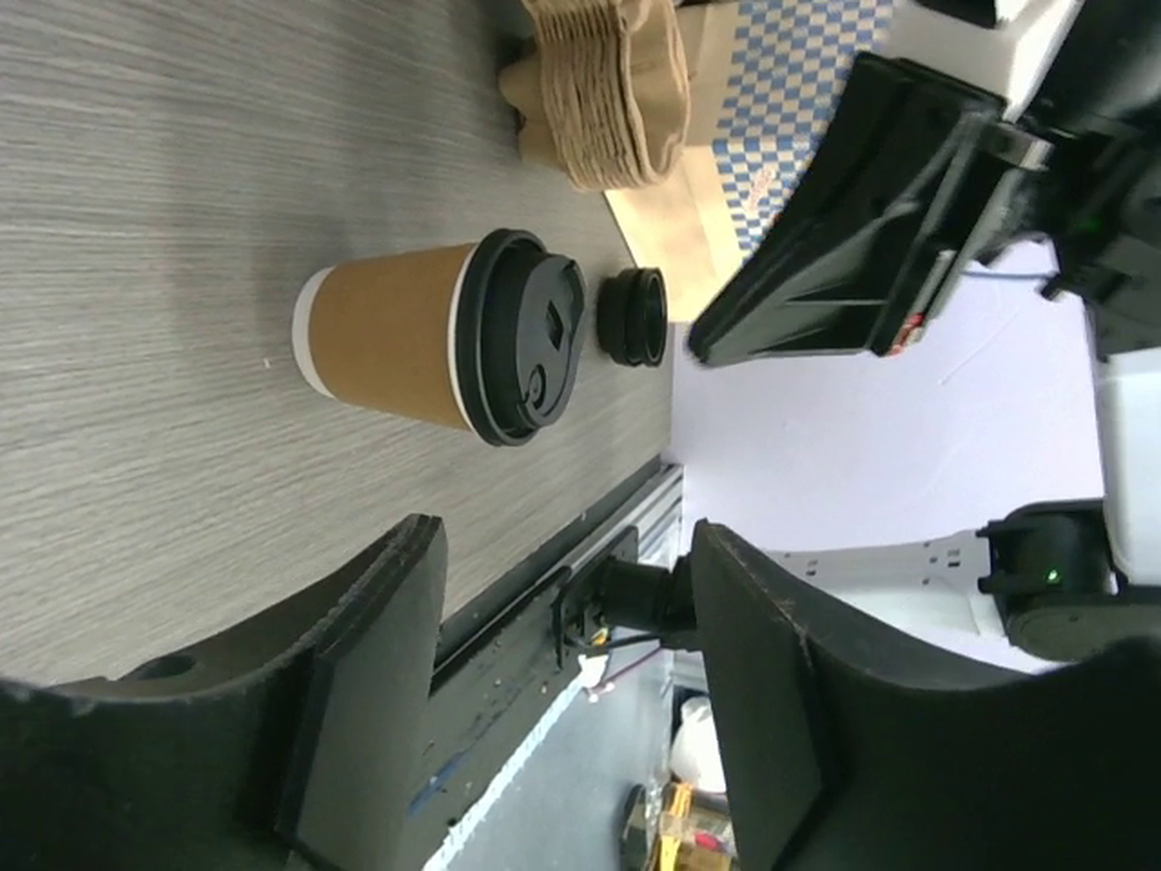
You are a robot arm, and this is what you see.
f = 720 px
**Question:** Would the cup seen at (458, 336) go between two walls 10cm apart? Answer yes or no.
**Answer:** yes

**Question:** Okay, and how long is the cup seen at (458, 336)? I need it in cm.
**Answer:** 12.2cm

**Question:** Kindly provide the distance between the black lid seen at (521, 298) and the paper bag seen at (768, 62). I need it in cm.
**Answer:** 39.6cm

